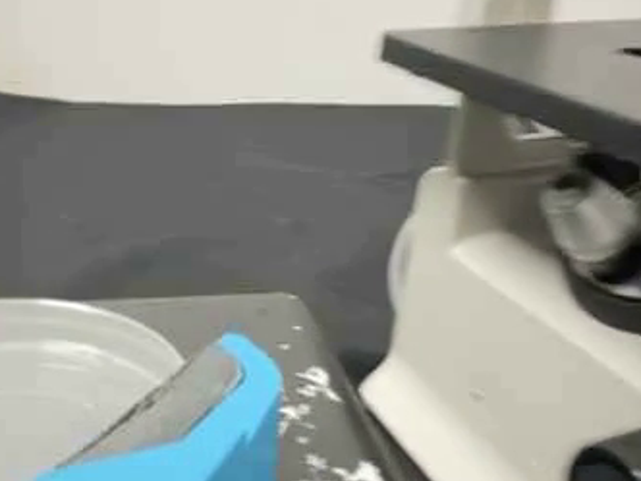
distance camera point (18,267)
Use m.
0.567 m.

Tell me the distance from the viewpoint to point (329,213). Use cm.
69.5 cm.

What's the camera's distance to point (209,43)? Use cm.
97.6 cm.

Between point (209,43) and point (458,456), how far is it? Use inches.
27.9 in.

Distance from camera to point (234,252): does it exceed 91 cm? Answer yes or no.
No.

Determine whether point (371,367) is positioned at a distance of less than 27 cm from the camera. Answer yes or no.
No.

